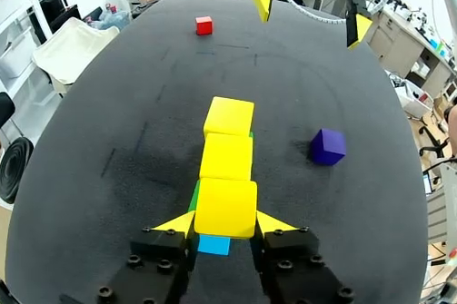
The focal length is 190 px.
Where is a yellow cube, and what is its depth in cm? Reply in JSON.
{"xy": [226, 202], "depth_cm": 9.6}
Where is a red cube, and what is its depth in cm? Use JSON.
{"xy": [203, 23], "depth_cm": 33.0}
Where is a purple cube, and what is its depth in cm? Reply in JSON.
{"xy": [327, 146], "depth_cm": 19.0}
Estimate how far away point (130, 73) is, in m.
0.292
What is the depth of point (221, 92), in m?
0.266
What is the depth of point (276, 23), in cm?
39.7
